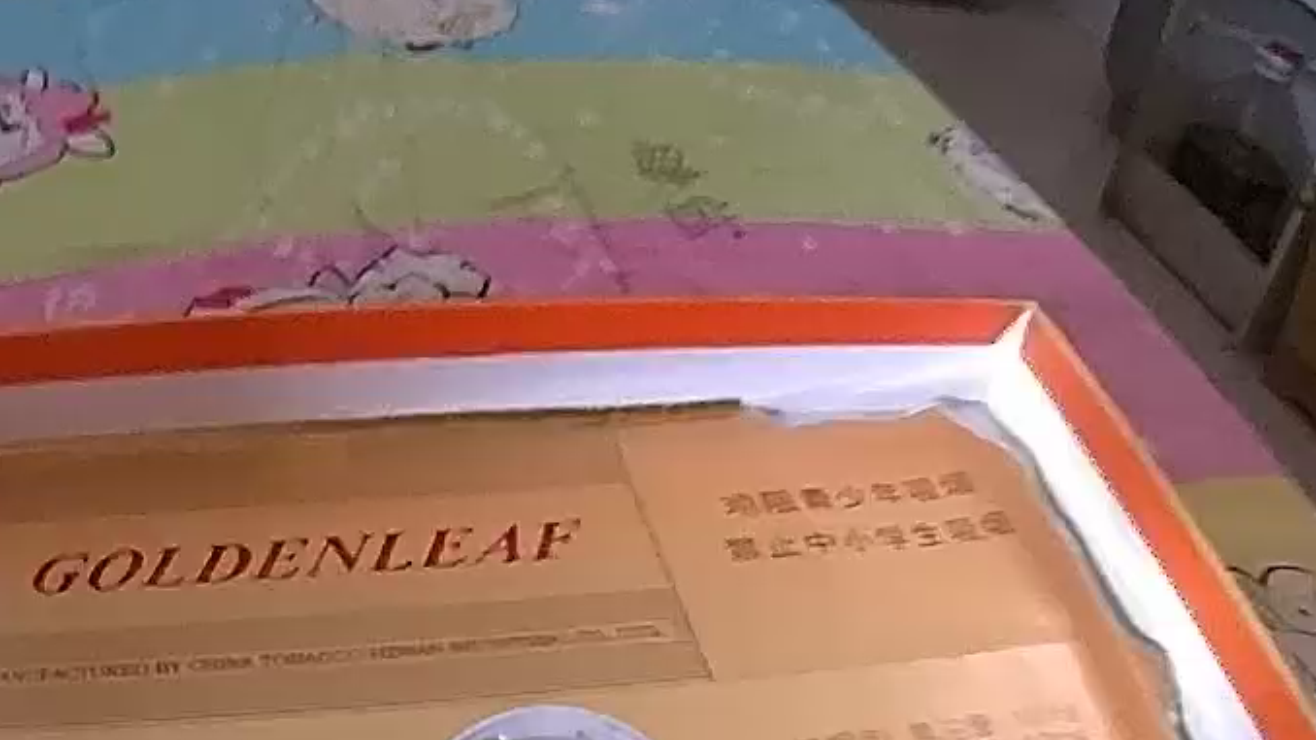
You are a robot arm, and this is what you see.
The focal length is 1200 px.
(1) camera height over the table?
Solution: about 18.4 cm
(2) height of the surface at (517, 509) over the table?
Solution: about 0.0 cm
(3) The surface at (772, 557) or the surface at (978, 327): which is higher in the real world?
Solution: the surface at (978, 327)
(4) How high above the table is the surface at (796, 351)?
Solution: about 2.0 cm
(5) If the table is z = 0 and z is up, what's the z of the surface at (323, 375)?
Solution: about 1.7 cm
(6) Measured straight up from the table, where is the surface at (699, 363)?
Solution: about 1.6 cm
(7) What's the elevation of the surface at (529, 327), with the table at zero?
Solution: about 2.7 cm
